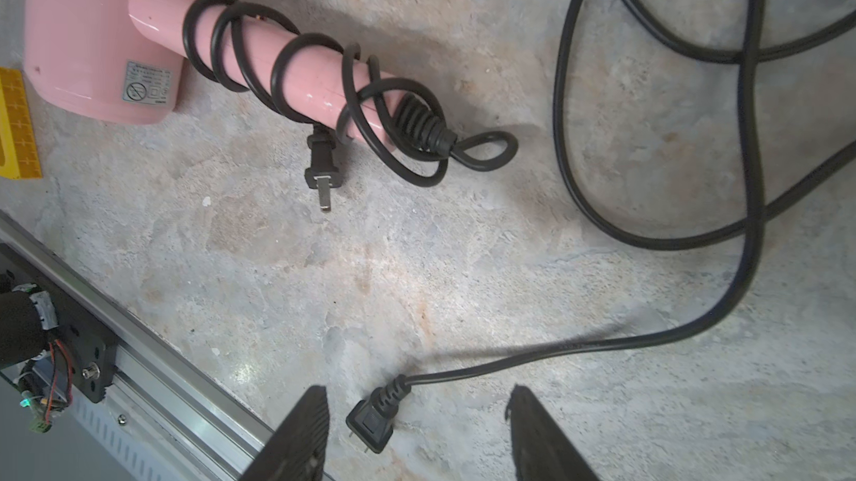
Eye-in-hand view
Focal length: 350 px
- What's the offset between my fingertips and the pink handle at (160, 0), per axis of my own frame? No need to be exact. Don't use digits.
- Left fourteen centimetres, then up ten centimetres, then forward fifteen centimetres
